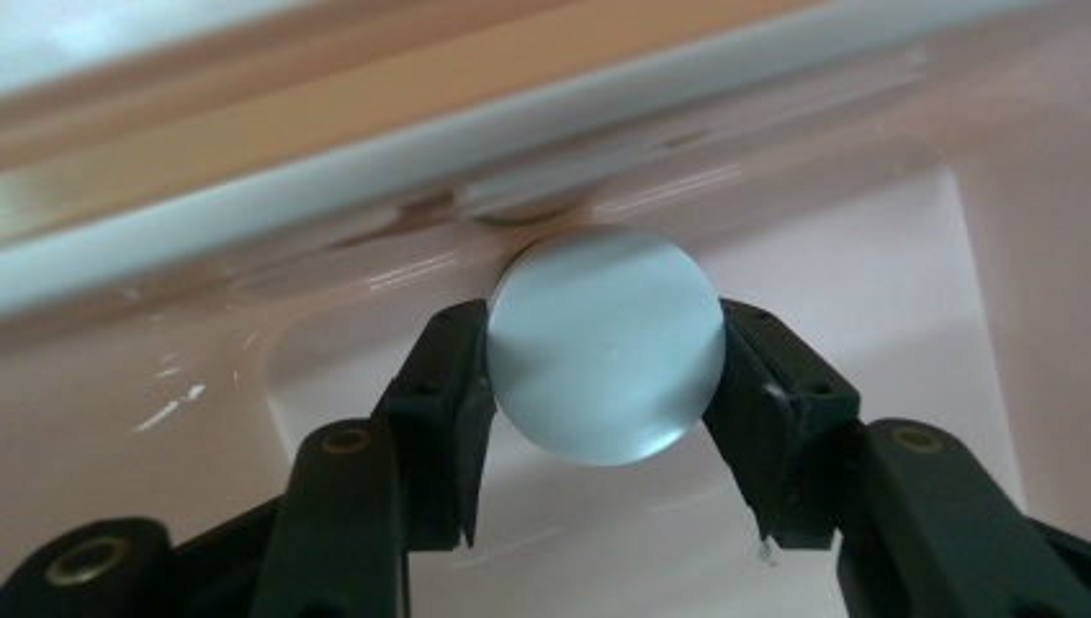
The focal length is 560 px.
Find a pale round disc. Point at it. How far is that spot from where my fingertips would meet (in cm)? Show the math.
Where the fingertips would meet: pixel (593, 346), depth ≈ 11.4 cm
Pale round disc: pixel (603, 354), depth ≈ 9.1 cm
Forward = object depth - fingertip depth = 9.1 - 11.4 = -2.3 cm
Right of the fingertips ≈ 0.0 cm
Down from the fingertips ≈ 0.0 cm
Total distance = √(forward² + right² + down²) = √((-2.3)² + 0.0² + 0.0²) = 2.3 cm
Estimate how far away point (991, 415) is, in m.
0.167
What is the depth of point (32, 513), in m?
0.153
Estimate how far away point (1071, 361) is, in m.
0.145
